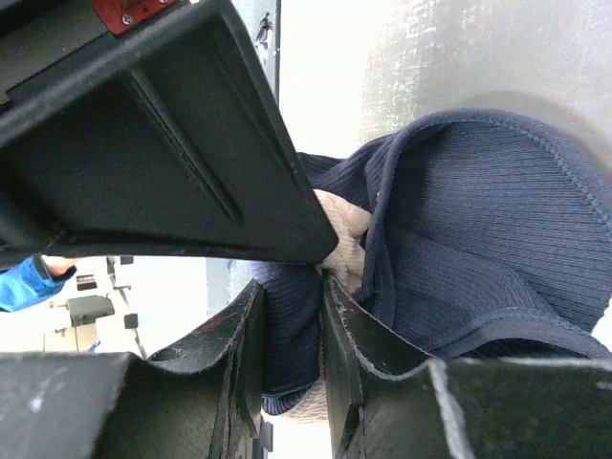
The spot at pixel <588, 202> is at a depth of 90 mm.
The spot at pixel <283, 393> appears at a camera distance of 122 mm.
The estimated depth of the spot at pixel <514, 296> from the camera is 101 mm.
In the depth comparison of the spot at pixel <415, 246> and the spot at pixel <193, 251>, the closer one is the spot at pixel <193, 251>.
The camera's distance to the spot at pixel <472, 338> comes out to 109 mm.
